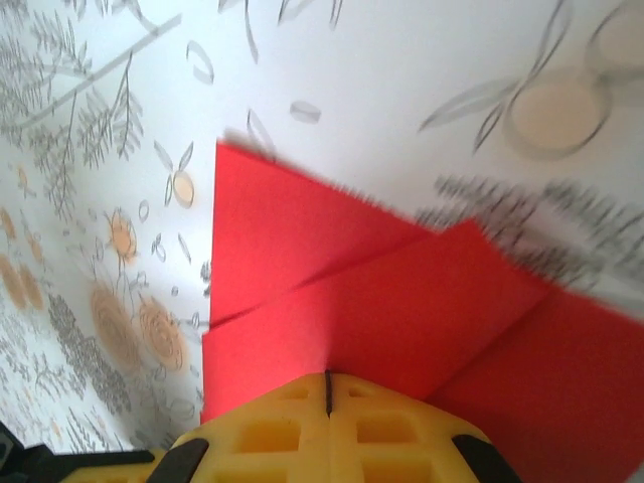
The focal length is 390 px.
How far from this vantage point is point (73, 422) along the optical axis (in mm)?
266

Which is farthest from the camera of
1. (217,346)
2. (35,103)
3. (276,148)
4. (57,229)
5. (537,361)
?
(57,229)

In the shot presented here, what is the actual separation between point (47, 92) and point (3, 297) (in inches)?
8.66

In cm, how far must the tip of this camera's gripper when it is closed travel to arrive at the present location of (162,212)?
7.1

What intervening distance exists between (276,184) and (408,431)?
0.055 m

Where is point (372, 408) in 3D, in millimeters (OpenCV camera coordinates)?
(9, 31, 72)

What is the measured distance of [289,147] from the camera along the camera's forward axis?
8.1 cm

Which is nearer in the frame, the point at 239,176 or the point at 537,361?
the point at 537,361

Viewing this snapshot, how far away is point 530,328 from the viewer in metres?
0.062

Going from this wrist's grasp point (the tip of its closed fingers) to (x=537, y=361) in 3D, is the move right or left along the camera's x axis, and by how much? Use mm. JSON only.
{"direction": "right", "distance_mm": 33}

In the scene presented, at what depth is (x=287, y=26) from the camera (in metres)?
0.073

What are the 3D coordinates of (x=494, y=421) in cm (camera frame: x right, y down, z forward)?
(3.1, 3.3, 7.1)

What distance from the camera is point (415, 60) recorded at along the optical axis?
0.061 m

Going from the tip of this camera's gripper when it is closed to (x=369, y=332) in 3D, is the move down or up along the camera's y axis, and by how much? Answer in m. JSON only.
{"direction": "up", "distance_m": 0.017}

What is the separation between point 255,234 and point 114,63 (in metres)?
0.068

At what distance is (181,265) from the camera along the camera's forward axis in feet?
0.396

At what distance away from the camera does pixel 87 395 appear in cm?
22.8

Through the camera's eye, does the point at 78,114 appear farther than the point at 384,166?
Yes

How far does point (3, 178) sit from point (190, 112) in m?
0.175

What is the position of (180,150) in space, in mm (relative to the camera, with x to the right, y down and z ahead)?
(-38, -24, 104)

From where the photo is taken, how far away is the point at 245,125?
87mm

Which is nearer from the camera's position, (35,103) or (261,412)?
(261,412)

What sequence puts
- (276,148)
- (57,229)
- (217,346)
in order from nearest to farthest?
(276,148) → (217,346) → (57,229)

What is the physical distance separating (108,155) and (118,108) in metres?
0.020

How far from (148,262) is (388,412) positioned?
98mm

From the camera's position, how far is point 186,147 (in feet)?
0.335

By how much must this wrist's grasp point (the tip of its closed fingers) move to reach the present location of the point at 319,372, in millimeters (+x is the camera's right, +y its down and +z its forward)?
(-2, -5, -3)
